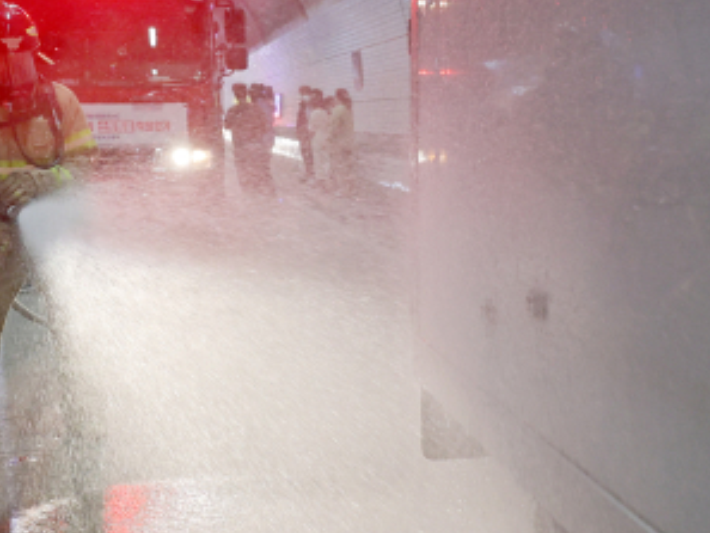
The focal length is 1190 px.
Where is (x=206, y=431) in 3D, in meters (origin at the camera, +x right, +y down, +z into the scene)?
(-0.68, 0.76, 5.44)

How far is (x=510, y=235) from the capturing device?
2279 mm

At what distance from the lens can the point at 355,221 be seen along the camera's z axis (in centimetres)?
1587

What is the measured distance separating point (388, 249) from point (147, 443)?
24.8 ft

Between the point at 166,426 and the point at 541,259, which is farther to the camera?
the point at 166,426

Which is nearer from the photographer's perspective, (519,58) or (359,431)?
(519,58)

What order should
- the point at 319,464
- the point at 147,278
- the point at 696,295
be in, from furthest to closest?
1. the point at 147,278
2. the point at 319,464
3. the point at 696,295

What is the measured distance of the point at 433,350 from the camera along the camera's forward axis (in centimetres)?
291

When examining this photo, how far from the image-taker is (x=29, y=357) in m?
7.26

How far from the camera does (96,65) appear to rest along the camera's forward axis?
1260 cm

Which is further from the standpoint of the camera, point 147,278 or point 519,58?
point 147,278

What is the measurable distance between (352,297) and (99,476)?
4753mm

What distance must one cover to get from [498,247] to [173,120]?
10.7m

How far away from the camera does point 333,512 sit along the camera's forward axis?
4234 millimetres

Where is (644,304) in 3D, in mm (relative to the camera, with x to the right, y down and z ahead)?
(400, 54, 1683)

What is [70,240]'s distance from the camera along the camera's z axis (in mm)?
13312

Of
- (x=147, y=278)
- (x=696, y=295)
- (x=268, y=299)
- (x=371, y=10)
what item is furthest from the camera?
(x=371, y=10)

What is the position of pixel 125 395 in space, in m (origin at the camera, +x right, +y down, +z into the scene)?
(-1.21, 0.68, 6.20)

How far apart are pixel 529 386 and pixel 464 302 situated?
1.52ft

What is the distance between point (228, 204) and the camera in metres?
19.4

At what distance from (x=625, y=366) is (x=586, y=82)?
451 millimetres

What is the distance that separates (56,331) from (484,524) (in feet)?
16.2

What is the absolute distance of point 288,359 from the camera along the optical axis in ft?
23.8
